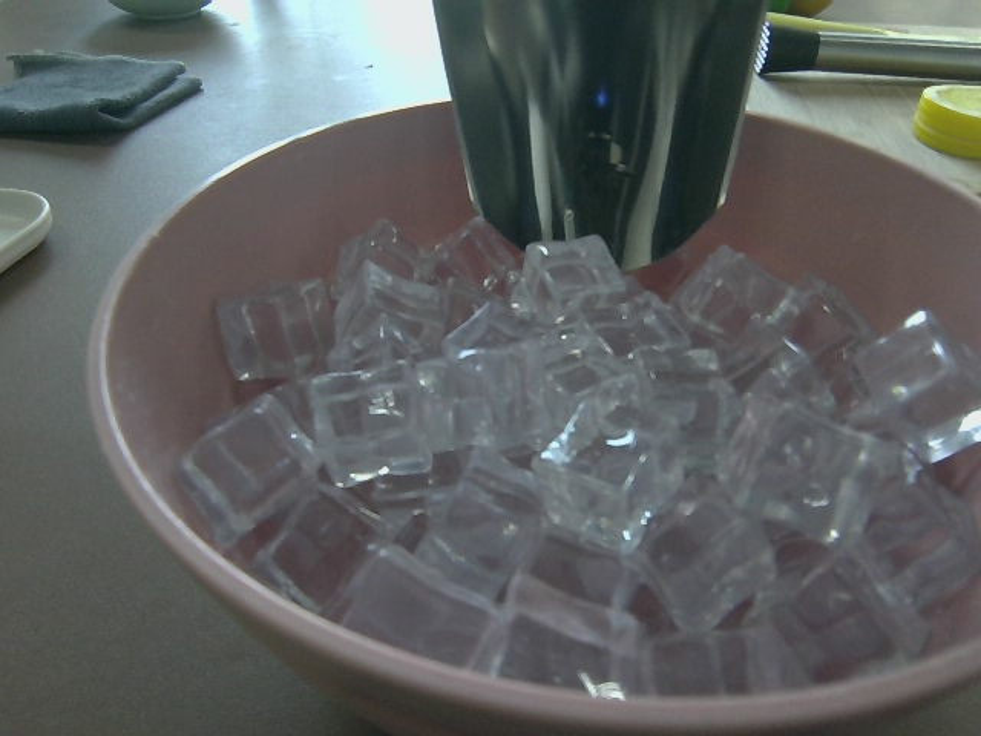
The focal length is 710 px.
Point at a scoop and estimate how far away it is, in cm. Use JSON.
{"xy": [598, 123], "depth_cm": 18.7}
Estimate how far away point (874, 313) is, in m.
0.19
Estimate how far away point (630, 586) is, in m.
0.13
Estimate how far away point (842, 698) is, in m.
0.08
